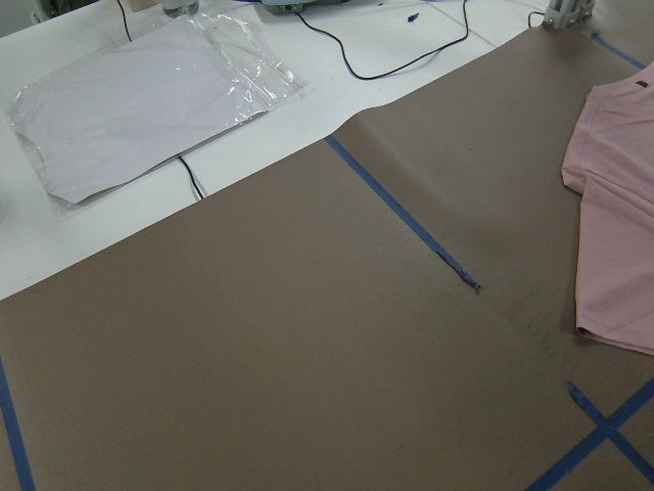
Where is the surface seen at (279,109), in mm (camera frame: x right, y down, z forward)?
(-76, -219, 754)

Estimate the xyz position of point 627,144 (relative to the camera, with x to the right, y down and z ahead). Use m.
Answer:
(0.341, -0.117, 0.538)

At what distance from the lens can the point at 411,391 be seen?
398mm

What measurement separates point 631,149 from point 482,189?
18.3cm

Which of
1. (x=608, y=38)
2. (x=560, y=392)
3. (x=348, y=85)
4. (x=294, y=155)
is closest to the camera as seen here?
(x=560, y=392)

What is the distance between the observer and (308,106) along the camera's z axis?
757mm

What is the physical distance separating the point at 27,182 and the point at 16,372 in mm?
378

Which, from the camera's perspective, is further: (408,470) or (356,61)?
(356,61)

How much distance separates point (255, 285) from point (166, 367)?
0.11m

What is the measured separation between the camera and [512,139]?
1.805 ft

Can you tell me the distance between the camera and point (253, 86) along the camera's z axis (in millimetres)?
783

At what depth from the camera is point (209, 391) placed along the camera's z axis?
1.333 ft

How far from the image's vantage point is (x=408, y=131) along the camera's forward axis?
56.5 centimetres

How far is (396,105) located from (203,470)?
45.2cm

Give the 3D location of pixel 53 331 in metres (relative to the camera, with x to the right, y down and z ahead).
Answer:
(-0.256, 0.078, 0.443)

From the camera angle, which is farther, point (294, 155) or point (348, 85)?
point (348, 85)

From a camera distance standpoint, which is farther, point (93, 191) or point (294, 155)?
point (93, 191)

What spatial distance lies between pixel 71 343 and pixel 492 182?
451 mm

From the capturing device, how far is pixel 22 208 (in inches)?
26.29

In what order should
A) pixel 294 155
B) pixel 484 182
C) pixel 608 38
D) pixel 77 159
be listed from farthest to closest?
pixel 77 159 → pixel 608 38 → pixel 294 155 → pixel 484 182

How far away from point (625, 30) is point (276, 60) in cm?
52.9

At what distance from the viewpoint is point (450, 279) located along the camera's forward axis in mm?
454

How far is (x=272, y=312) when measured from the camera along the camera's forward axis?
44.4cm
